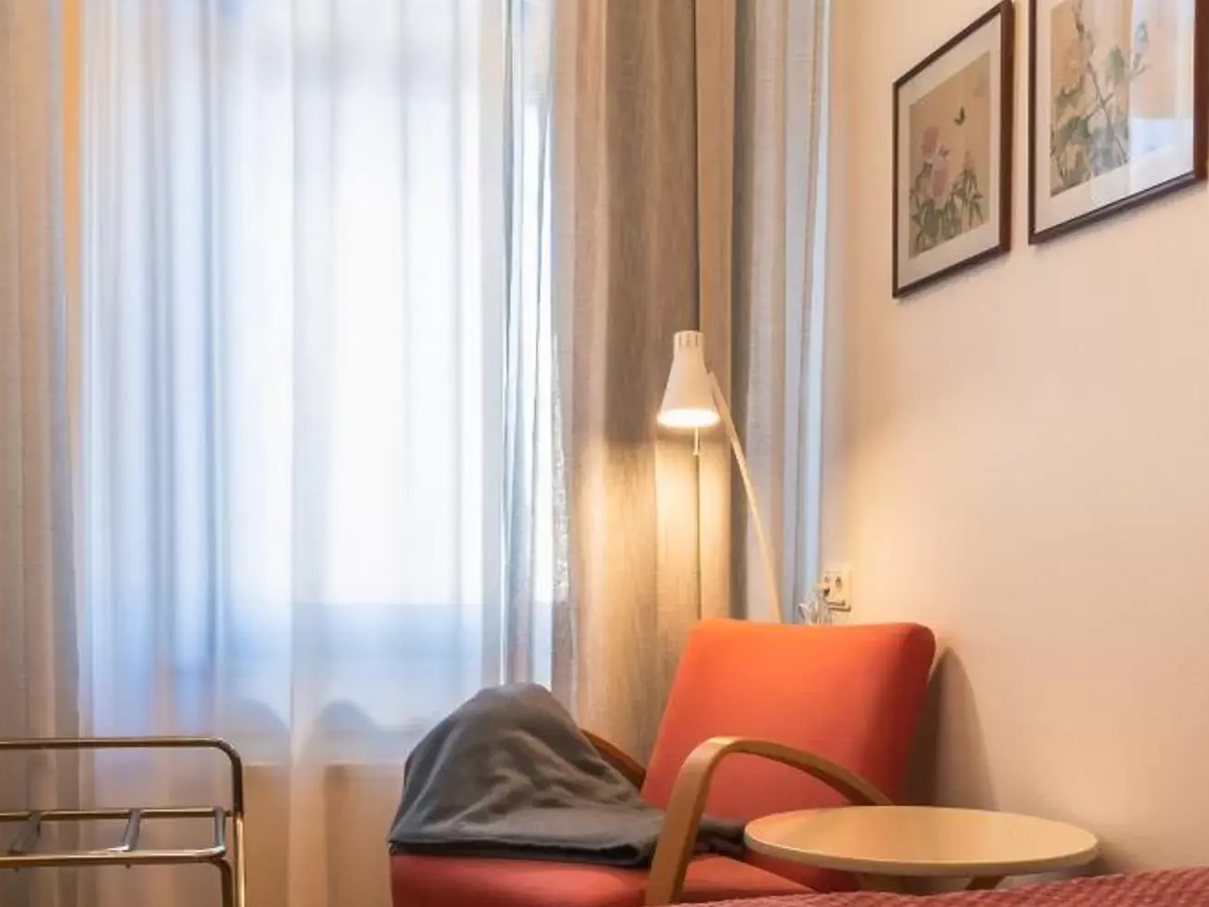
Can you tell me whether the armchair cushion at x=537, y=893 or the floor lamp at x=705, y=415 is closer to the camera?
armchair cushion
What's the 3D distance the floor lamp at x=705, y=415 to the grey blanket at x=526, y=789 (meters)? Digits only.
0.65
